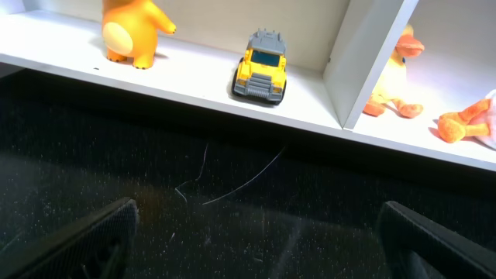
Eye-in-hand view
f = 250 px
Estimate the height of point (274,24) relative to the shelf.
5.7 centimetres
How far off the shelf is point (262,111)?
0.0 centimetres
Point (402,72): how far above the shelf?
5.1 centimetres
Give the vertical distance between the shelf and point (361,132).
0.0 centimetres
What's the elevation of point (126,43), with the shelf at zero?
3.2 centimetres
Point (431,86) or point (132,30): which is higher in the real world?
point (132,30)
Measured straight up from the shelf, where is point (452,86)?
3.0 centimetres
